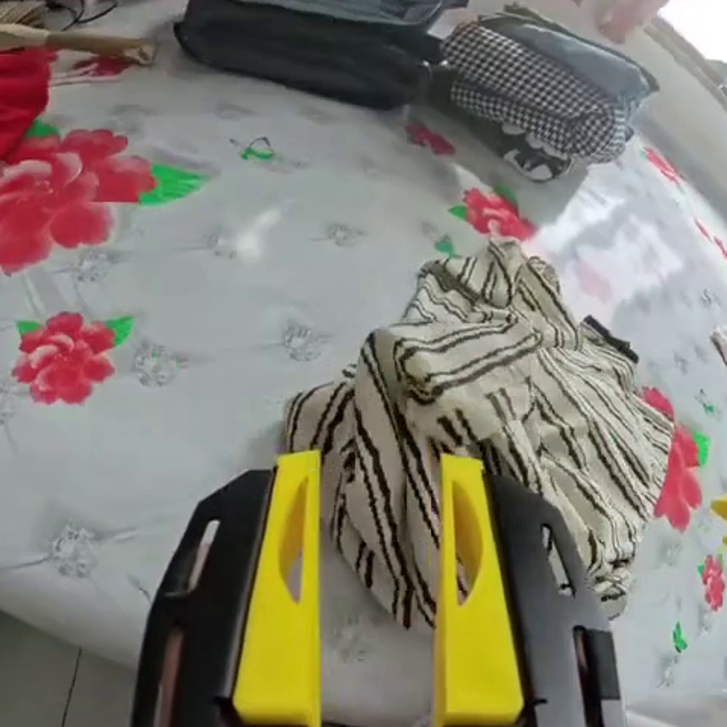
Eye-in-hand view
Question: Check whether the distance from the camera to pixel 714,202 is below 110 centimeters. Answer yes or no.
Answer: no

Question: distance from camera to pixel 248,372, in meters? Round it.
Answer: approximately 0.36 meters

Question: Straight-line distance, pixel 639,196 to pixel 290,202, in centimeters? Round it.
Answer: approximately 105 centimeters

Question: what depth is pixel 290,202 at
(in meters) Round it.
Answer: approximately 0.48 meters

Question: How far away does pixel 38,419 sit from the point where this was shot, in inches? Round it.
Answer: approximately 11 inches

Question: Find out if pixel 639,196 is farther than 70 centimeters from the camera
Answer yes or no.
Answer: yes

